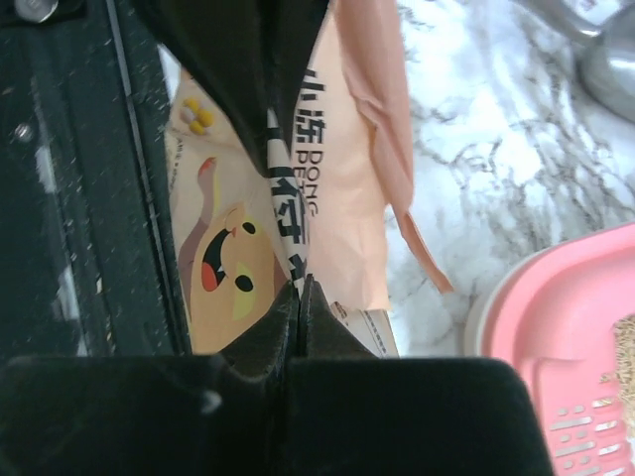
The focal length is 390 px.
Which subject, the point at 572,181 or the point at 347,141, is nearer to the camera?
the point at 347,141

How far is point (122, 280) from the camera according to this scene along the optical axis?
0.289 meters

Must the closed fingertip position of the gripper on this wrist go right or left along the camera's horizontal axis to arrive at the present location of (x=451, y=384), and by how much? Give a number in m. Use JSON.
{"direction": "right", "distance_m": 0.017}

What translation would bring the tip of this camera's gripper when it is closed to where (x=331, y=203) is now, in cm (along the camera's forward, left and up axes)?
(3.4, -1.2, 3.7)

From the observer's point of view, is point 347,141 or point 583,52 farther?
point 583,52

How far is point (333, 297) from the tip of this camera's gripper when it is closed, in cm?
3.6

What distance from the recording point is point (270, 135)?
0.129 meters

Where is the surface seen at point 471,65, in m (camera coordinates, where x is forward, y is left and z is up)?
(0.313, -0.123, 0.141)

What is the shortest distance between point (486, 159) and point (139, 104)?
277mm

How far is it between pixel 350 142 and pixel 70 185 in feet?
0.760

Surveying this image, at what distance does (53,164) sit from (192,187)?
0.171m

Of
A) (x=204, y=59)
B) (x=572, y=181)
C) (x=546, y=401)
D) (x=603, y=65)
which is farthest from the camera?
(x=572, y=181)

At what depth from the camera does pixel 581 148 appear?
1.021 feet

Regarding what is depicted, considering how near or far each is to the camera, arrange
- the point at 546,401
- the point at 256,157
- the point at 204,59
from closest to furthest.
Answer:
1. the point at 204,59
2. the point at 256,157
3. the point at 546,401

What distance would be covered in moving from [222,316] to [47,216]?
0.648 ft

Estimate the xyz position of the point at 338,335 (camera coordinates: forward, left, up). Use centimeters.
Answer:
(9.3, -0.4, -2.3)

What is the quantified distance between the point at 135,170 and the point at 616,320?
0.322 metres

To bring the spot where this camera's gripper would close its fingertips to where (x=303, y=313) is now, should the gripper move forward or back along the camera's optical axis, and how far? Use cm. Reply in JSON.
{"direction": "back", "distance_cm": 3.9}

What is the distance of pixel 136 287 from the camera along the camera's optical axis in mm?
290

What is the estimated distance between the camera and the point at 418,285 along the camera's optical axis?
0.297 meters

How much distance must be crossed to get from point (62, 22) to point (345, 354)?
1.183 feet

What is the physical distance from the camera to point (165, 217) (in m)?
0.306

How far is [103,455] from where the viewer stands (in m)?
0.029

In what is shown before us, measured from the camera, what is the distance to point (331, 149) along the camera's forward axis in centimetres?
17.9

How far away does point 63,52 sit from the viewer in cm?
30.1

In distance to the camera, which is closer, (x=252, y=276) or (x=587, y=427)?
(x=252, y=276)

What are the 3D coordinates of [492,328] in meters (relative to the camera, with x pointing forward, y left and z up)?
(0.207, -0.092, -0.047)
